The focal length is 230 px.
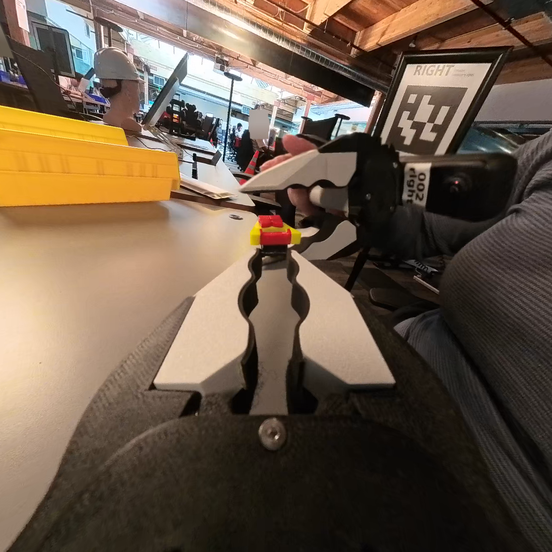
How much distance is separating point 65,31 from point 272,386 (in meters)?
3.240

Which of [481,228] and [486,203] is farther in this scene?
[481,228]

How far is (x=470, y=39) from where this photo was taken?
3.928 m

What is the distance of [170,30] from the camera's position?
4.829m

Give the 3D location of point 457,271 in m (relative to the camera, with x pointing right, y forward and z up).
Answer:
(0.187, 0.238, 0.004)

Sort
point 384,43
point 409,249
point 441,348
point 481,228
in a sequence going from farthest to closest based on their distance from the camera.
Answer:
1. point 384,43
2. point 409,249
3. point 481,228
4. point 441,348

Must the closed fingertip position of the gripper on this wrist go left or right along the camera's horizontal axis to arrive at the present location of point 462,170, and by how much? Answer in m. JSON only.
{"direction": "right", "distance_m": 0.132}

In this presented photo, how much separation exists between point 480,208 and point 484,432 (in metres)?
0.171

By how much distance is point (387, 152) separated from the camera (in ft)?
0.666

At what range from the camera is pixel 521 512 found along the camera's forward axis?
0.507 ft

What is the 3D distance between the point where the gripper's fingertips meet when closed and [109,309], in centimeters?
17.4

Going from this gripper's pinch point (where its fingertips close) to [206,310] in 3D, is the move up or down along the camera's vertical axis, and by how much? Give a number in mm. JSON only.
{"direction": "down", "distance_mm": 28}

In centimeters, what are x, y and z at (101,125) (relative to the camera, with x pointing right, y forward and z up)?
(-38.8, 51.6, 33.5)

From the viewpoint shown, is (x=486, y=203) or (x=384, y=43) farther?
(x=384, y=43)

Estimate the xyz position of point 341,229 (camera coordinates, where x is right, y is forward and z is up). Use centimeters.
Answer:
(5.8, 20.6, 4.2)

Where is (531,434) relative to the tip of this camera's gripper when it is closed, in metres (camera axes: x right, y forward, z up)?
(0.168, 0.000, -0.119)

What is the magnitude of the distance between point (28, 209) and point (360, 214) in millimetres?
462

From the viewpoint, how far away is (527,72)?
4035 mm

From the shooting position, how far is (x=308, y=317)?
8.6 cm

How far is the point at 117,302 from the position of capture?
8.86 inches

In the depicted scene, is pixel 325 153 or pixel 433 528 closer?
pixel 433 528

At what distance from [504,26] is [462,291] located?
521.0 centimetres

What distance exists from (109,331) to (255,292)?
16.4 centimetres

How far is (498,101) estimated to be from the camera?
14.431 feet

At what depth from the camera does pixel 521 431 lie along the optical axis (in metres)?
0.161

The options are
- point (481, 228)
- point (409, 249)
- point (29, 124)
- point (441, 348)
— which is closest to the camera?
point (441, 348)

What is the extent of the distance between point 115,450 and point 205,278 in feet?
0.847
